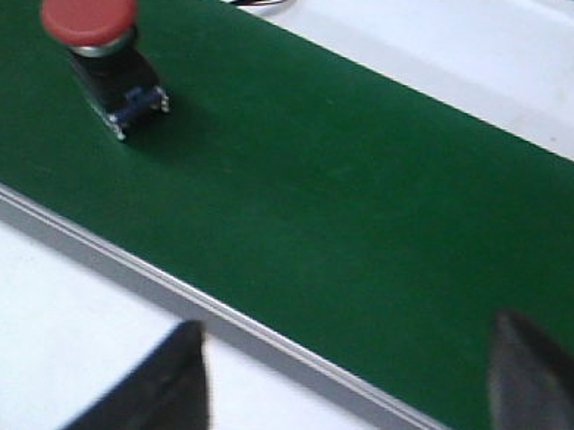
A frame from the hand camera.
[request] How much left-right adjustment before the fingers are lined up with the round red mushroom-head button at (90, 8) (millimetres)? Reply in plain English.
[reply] The lateral shift required before the jaws line up with the round red mushroom-head button at (90, 8) is 112 millimetres left.
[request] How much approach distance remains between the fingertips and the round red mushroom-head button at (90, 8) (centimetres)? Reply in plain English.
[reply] The remaining forward travel before the fingers are even with the round red mushroom-head button at (90, 8) is 21.2 centimetres.
